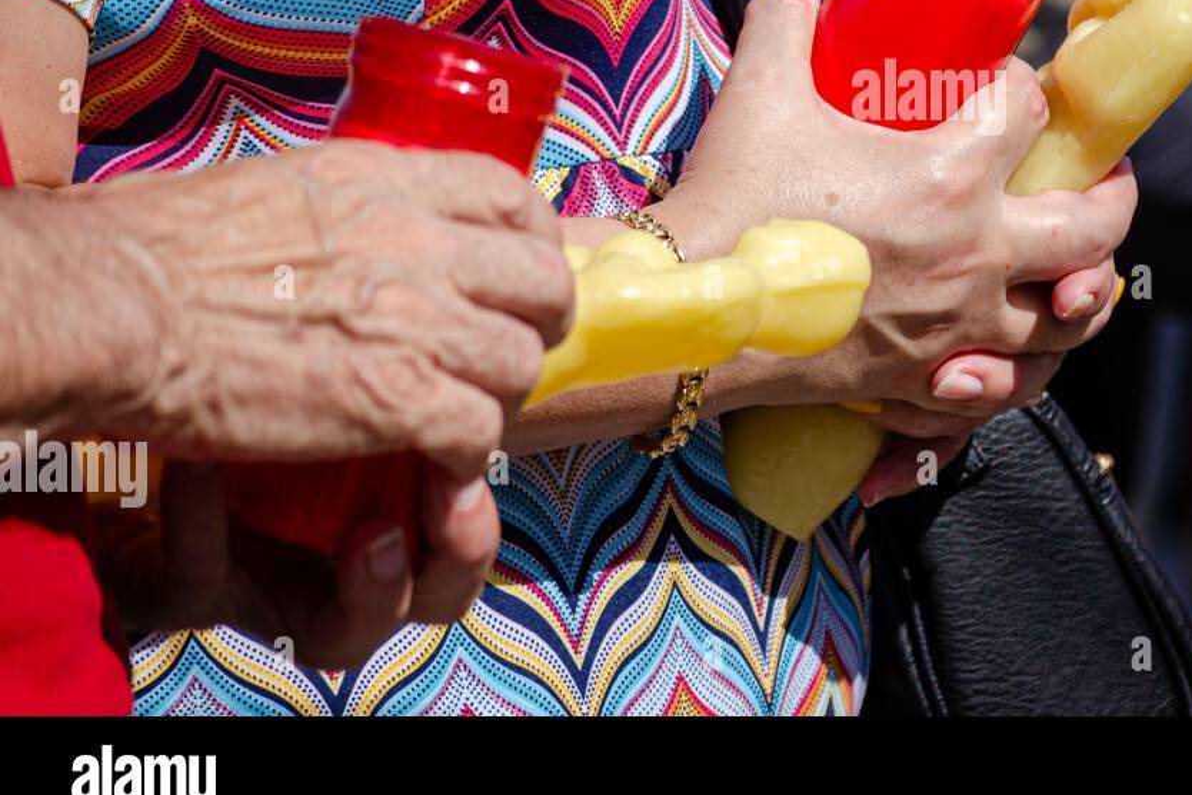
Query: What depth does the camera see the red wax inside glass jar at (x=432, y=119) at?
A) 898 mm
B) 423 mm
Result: A
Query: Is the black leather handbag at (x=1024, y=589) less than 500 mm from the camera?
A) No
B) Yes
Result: A
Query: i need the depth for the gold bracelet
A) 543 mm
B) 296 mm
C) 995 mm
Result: C
